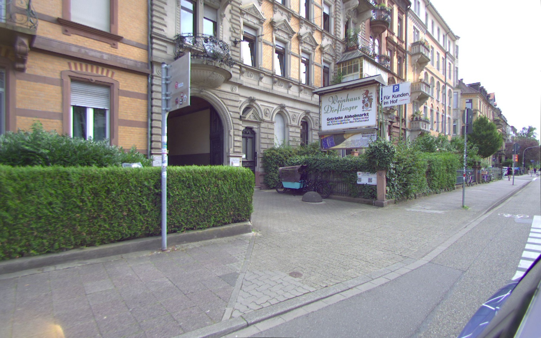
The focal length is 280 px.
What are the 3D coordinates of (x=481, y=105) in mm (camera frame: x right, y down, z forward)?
(41973, -11379, 54826)

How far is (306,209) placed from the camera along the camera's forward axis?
8937 millimetres

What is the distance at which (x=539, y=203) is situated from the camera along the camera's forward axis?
11659 mm

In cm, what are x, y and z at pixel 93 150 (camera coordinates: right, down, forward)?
(-472, -39, 762)

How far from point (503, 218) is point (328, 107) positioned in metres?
6.91

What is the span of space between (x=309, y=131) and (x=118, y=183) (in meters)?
14.0

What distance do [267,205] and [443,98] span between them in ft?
121

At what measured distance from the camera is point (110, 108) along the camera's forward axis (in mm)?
9329

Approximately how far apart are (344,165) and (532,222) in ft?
18.2

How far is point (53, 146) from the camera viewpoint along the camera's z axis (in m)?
6.69

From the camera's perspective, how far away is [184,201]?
497 centimetres

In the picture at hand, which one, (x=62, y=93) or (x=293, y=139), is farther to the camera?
(x=293, y=139)

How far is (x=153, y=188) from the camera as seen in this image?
4.64 metres

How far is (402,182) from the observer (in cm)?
1121

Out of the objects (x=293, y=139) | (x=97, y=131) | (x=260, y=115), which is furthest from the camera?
(x=293, y=139)

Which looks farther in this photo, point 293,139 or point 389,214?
point 293,139

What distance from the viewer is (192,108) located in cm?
1511

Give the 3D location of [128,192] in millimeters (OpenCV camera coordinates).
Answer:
(-2159, 400, 4369)

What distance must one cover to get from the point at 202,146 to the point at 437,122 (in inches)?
1262

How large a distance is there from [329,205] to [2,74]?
10.4 metres

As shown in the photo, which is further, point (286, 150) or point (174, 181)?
point (286, 150)

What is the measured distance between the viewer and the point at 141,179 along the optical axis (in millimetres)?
4461

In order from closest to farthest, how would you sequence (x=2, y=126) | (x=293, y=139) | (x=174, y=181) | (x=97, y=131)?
(x=174, y=181) < (x=2, y=126) < (x=97, y=131) < (x=293, y=139)
